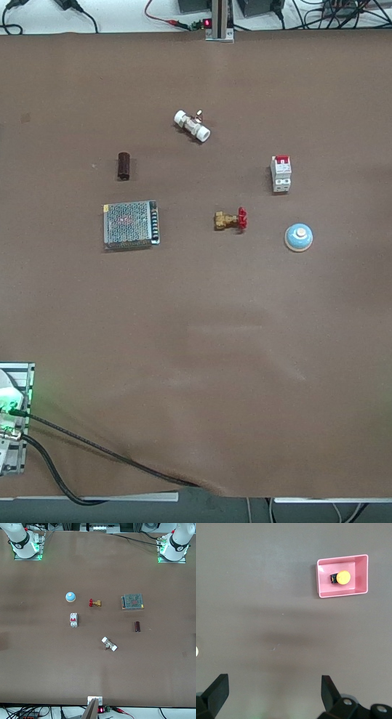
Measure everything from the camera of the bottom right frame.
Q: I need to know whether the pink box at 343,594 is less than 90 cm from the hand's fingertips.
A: yes
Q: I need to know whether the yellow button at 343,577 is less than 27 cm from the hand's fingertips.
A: no
